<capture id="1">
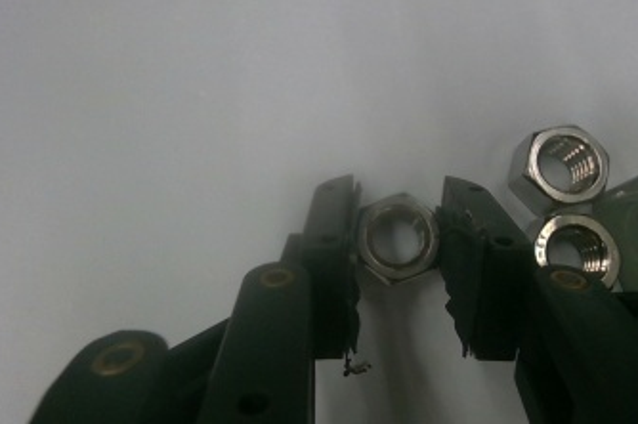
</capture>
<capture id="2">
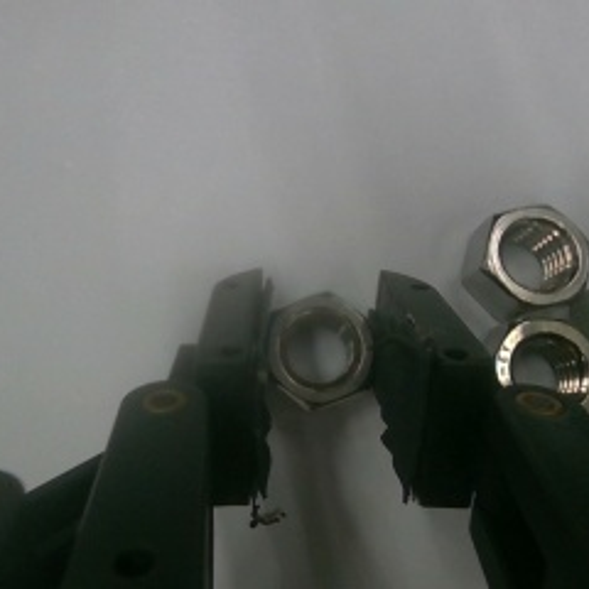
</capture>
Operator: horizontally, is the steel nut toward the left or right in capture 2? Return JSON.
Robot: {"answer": "right"}
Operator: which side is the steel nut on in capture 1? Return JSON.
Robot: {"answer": "right"}
